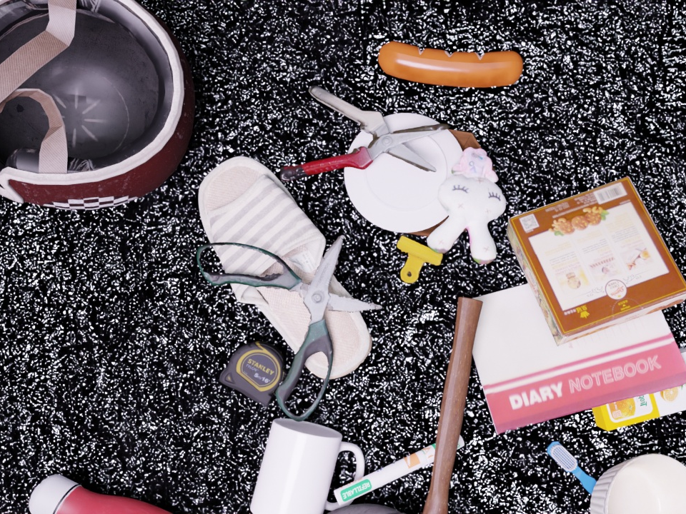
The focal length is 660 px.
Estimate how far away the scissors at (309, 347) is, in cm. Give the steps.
Edges: (212, 242), (303, 420)
Actual span across the view ≈ 20.9 cm
Span in the image = √((303 - 212)² + (420 - 242)²) = 200 px
Depth = focal length × actual span / span in the image = 660 × 20.9 / 200 = 69.0 cm
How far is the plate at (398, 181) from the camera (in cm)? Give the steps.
Edges: (402, 113), (402, 233)
Actual span across the view ≈ 13.2 cm
Span in the image = 233 - 113 = 120 px
Depth = focal length × actual span / span in the image = 660 × 13.2 / 120 = 72.6 cm
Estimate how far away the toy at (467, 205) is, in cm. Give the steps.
Edges: (468, 147), (445, 253)
Actual span across the view ≈ 11.6 cm
Span in the image = √((468 - 445)² + (253 - 147)²) = 108 px
Depth = focal length × actual span / span in the image = 660 × 11.6 / 108 = 70.9 cm
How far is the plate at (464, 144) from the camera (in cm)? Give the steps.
Edges: (468, 131), (428, 236)
Actual span across the view ≈ 12.6 cm
Span in the image = √((468 - 428)² + (236 - 131)²) = 112 px
Depth = focal length × actual span / span in the image = 660 × 12.6 / 112 = 74.2 cm
